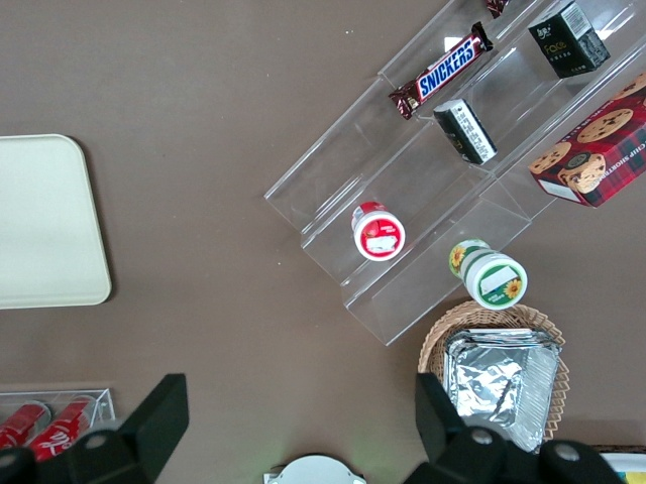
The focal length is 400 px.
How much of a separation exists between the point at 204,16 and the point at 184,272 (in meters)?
0.362

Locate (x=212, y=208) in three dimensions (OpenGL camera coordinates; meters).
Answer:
(-0.174, 0.046, -0.596)

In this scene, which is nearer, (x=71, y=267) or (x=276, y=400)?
(x=71, y=267)

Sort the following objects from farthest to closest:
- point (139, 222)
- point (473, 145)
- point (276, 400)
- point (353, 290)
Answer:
point (276, 400) > point (139, 222) > point (353, 290) > point (473, 145)

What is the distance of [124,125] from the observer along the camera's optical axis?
560 millimetres

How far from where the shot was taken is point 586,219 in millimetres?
598

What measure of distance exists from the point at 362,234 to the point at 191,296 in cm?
36.3

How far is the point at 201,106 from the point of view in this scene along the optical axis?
0.553 meters

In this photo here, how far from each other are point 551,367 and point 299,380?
391mm

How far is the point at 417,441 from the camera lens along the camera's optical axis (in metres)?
0.721

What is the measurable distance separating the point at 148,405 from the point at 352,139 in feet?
1.616

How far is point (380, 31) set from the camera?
20.82 inches

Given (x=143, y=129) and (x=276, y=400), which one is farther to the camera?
(x=276, y=400)

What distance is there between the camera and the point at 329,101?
0.552 m

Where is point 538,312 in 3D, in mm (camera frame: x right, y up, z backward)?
(316, -111, -608)

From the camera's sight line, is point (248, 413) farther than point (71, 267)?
Yes

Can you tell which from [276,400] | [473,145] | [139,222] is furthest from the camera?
[276,400]

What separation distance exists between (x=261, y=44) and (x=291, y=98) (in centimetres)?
7.5

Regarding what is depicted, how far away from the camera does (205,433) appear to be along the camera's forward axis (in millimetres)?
714

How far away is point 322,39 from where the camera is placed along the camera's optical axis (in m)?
0.529

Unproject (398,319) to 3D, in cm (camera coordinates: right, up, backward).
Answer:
(9.1, -10.6, -53.1)

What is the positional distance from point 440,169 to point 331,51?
0.222 m

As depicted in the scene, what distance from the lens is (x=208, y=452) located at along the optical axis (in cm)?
72.7
